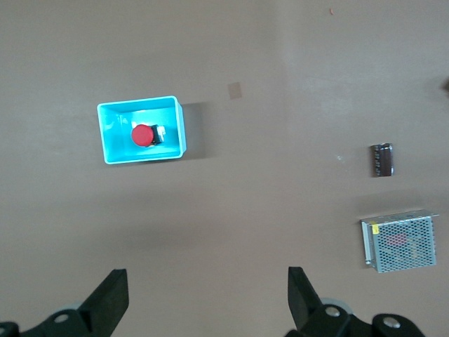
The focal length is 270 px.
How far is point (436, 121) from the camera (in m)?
0.515
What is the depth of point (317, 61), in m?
0.515
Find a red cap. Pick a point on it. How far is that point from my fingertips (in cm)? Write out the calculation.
Where the fingertips would meet: at (209, 274), depth ≈ 16.4 cm
Red cap: at (142, 135), depth ≈ 47.2 cm
Ahead = object depth − fingertip depth = 47.2 − 16.4 = 30.8 cm
Right of the fingertips ≈ -13.5 cm
Down from the fingertips ≈ -12.5 cm
Total distance = √(ahead² + right² + down²) = √(30.8² + (-13.5)² + (-12.5)²) = 35.9 cm
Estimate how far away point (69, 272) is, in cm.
59.9
